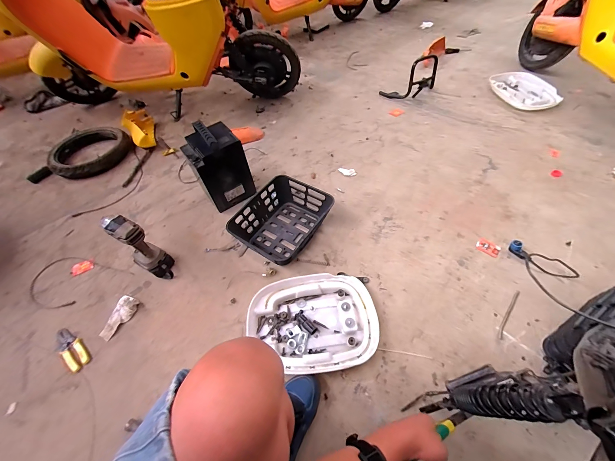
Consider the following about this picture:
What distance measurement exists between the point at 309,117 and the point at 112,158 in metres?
1.055

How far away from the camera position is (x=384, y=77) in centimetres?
182.4

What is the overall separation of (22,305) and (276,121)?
4.463 ft

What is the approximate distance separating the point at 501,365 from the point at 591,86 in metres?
1.976

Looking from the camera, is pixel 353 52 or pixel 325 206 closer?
pixel 325 206

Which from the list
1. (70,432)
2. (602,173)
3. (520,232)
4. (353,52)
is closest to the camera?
(70,432)

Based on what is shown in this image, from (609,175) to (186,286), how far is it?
5.750ft

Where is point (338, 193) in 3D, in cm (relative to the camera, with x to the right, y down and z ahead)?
(13.3, -16.1, 112.5)

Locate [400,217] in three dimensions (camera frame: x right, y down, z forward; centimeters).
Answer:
(36.4, -5.0, 103.2)

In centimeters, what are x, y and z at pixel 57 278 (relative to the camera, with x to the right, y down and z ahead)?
(-83.8, 16.0, 87.8)

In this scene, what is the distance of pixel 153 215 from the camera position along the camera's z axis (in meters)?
1.071

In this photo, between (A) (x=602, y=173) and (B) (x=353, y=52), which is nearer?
(A) (x=602, y=173)

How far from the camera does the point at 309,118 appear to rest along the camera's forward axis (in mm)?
1562

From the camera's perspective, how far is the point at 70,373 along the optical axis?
71.0cm

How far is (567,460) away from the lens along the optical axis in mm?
578

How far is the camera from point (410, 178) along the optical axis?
1.170 metres

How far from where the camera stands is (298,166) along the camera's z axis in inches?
50.24

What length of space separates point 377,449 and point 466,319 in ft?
1.820

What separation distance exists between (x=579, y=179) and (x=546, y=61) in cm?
117.2

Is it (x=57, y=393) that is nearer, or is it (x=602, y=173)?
(x=57, y=393)

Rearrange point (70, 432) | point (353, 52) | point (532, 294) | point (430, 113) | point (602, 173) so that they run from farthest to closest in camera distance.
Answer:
point (353, 52)
point (430, 113)
point (602, 173)
point (532, 294)
point (70, 432)

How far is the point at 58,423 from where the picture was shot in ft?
2.108

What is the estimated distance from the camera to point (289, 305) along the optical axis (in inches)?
32.12
